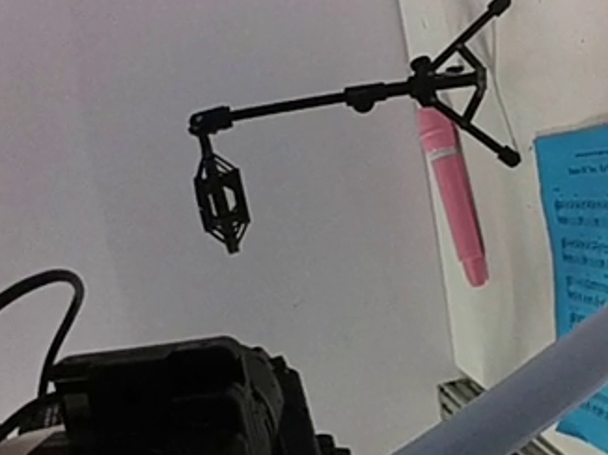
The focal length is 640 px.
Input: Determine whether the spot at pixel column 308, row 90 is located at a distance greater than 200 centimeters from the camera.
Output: no
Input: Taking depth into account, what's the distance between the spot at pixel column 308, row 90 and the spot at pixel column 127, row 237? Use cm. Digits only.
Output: 33.5
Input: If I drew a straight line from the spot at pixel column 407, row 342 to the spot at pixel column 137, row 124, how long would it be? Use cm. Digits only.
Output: 51.7
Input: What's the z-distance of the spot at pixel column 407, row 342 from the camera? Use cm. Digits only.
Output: 96.5
